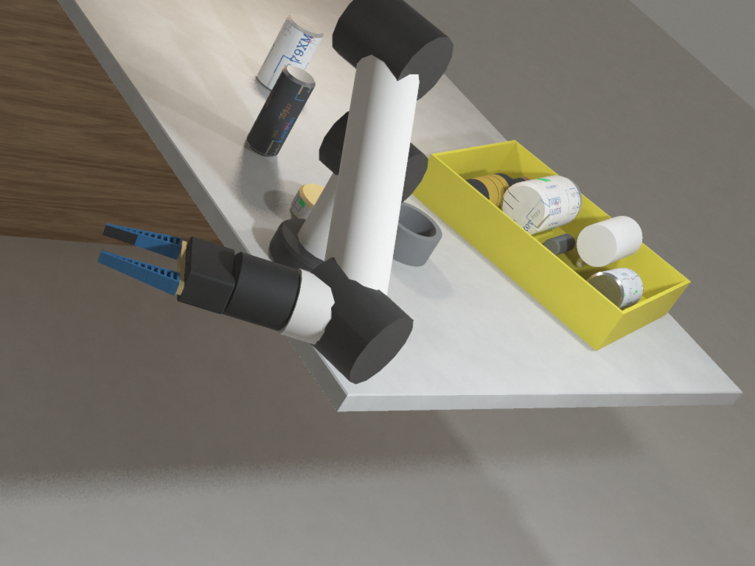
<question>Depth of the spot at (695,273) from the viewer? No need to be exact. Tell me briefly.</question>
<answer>Looks like 4.6 meters.</answer>
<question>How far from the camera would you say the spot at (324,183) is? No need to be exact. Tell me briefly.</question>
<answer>It's about 2.1 meters away.</answer>
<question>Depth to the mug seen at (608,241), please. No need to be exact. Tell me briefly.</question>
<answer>I'd estimate 2.2 meters.</answer>
